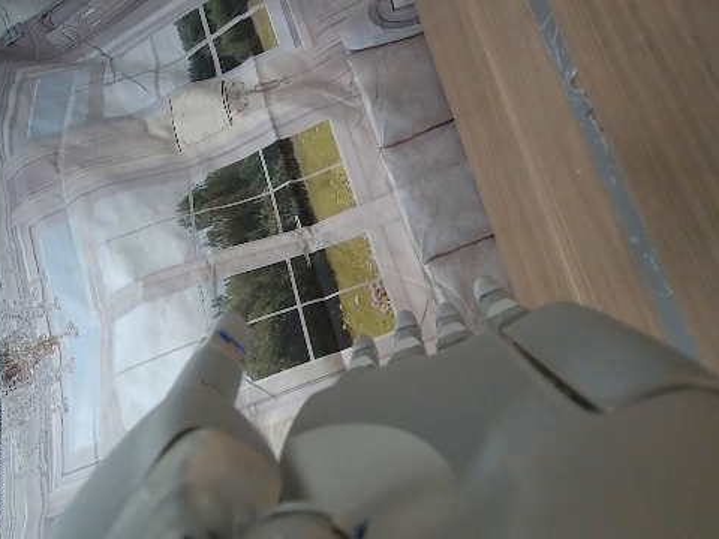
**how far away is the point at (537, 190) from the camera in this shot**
Close to 32.7 cm.

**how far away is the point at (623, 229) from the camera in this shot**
Close to 22.2 cm.

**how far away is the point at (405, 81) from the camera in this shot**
Close to 55.7 cm.

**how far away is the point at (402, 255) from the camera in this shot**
Close to 49.2 cm.

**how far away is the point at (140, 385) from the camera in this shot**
Close to 46.2 cm.

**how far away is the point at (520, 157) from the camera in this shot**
Close to 33.9 cm.

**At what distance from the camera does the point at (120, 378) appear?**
Looks like 47.1 cm.

